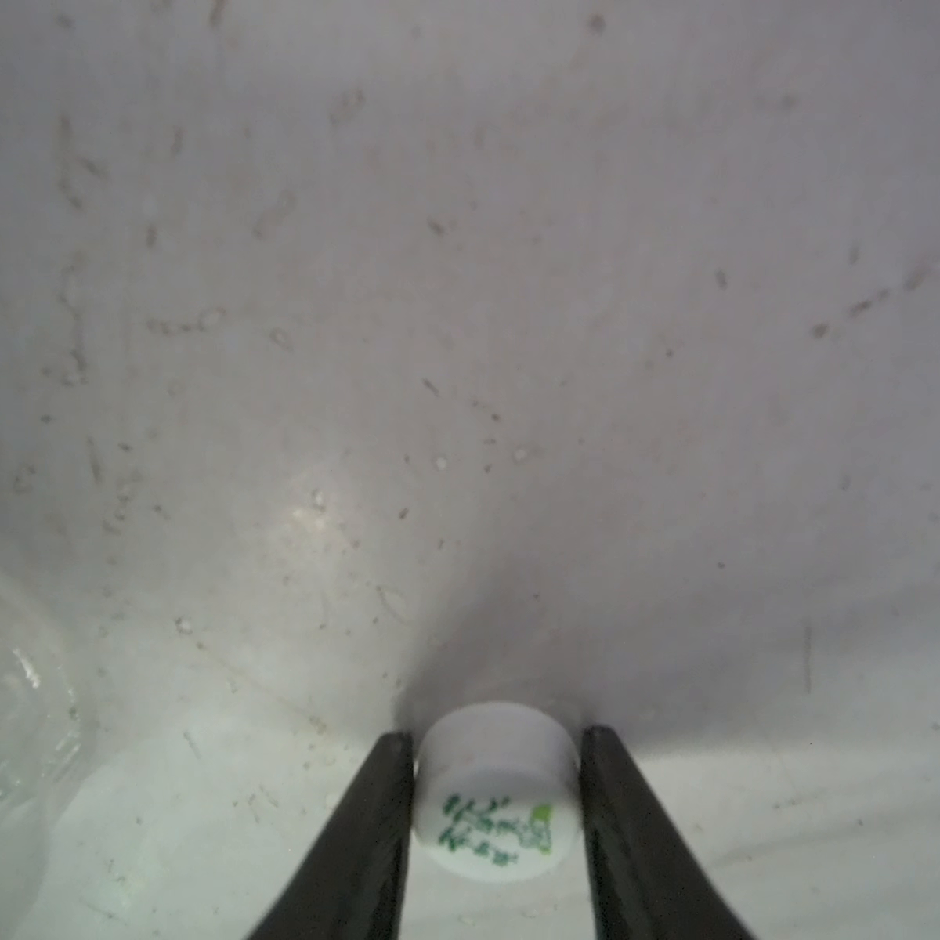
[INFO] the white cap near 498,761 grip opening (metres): 0.03
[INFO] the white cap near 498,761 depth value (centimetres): 9
